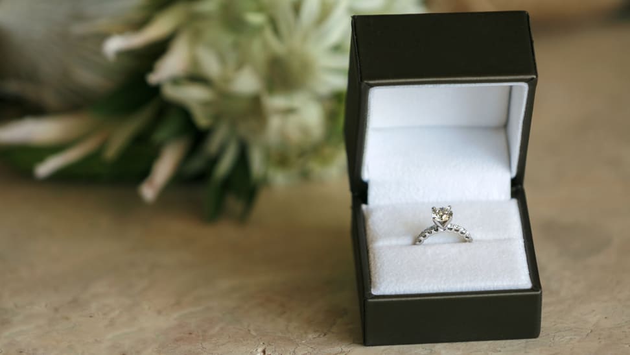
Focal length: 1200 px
depth at the open ring box @ 441,159 ... 39.8 cm
the diamond ring @ 443,226 distance from lens ... 37.9 cm
distance from the open ring box @ 441,159 to the spot at 489,249 ... 3.7 cm
